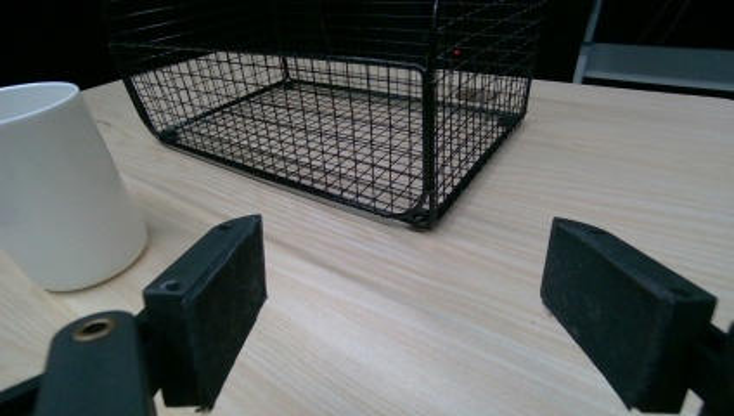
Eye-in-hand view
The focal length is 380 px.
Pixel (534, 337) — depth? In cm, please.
17.5 centimeters

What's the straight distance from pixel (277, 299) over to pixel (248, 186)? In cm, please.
13.0 centimeters

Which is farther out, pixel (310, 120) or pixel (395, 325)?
pixel (310, 120)

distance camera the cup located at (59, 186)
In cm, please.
18.7 centimeters

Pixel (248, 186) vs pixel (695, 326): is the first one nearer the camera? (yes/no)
no

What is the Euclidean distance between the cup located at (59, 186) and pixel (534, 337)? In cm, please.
24.3 centimeters

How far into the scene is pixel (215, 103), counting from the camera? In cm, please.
48.1 centimeters

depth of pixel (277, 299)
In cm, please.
20.4 centimeters

